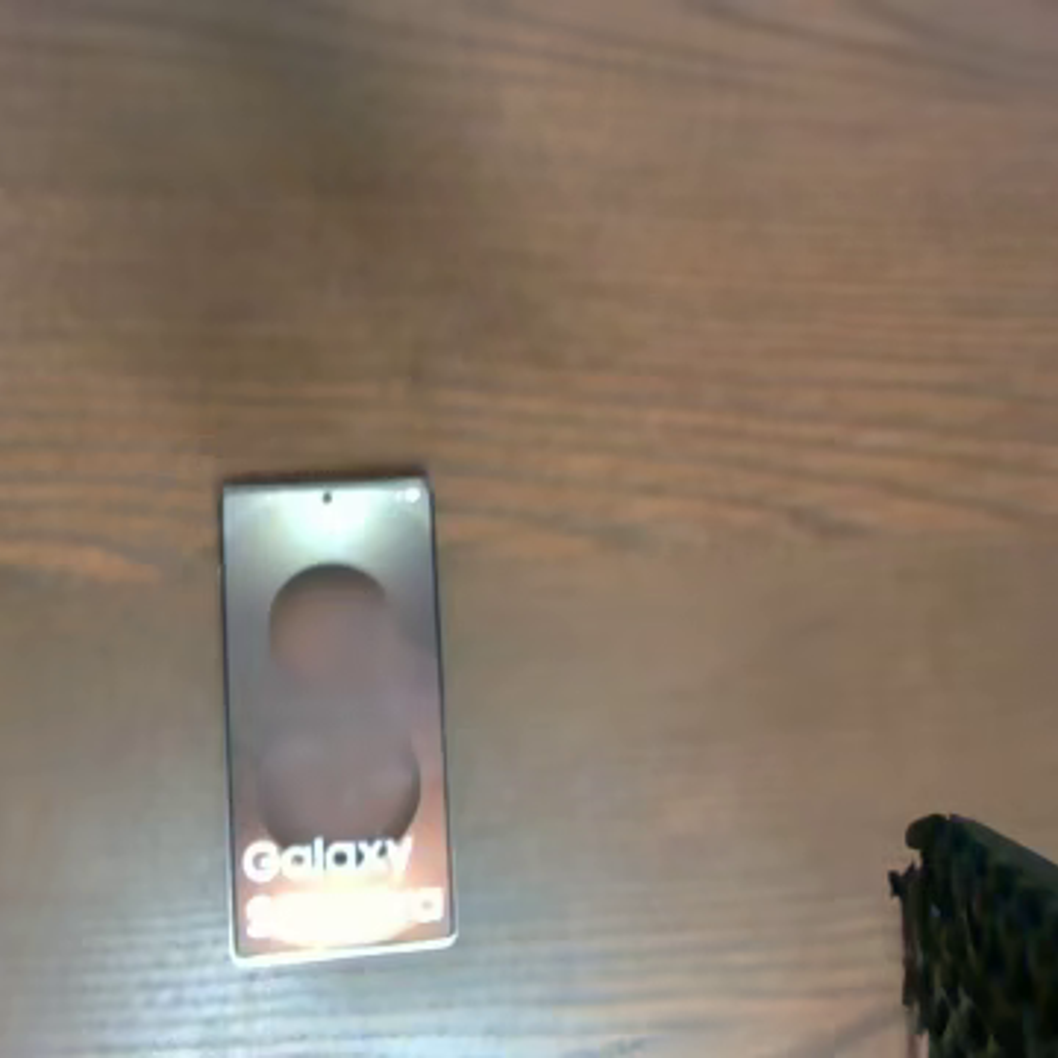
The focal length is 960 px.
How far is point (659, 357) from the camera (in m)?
0.37
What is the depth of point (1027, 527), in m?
0.39
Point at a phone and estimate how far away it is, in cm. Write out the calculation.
Location: (330, 571)
Edge pixels: (322, 479), (344, 957)
Span in the image = sqrt((344 - 322)^2 + (957 - 479)^2) = 479 px
Real span: about 16.4 cm
Distance = focal length * real span / span in the image = 960 * 16.4 / 479 = 32.9 cm
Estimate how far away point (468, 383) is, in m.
0.36
